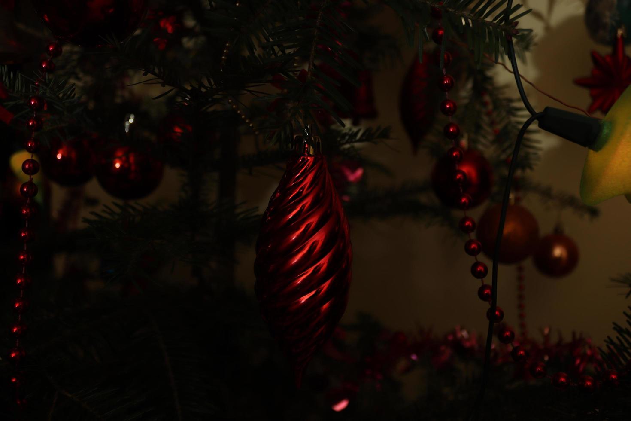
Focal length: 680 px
| distance camera to the string of red beads near (476, 246) | 416 mm |
| distance camera to the shiny red ball ornament near (303, 258) | 354 mm |
| distance camera to the surface at (71, 173) | 557 mm |
